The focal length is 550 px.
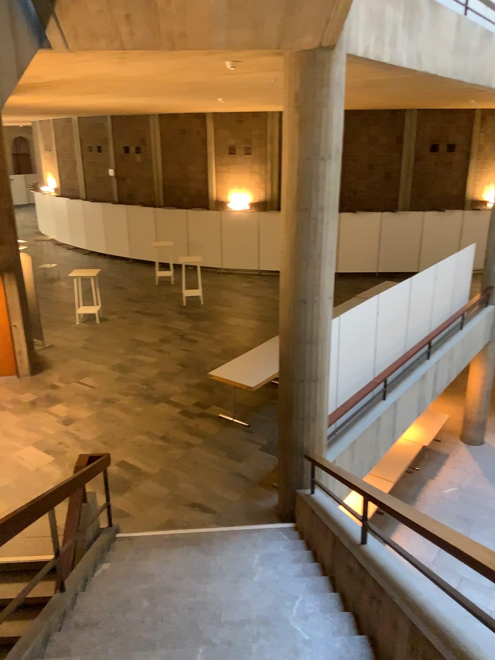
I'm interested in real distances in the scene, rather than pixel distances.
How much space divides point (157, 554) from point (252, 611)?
4.70 feet

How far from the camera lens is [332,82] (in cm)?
453

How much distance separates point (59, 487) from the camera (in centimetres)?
344

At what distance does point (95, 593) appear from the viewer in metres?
4.03

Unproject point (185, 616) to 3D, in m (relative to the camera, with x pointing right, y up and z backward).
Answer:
(-0.40, -1.93, -3.62)

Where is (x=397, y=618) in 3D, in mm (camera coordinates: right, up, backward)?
(749, -1473, -2730)

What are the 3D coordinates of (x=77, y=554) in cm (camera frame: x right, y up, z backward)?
(-140, -192, -454)

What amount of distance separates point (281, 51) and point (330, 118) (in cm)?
67

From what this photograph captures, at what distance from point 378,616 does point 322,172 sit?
3.39 meters

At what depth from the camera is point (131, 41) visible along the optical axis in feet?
14.1

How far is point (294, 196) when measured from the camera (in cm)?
492

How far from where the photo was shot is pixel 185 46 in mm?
4379

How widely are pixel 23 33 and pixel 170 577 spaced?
4.11 meters

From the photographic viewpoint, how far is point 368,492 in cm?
328

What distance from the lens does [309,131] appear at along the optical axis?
4719 mm

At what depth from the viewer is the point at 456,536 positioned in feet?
7.13
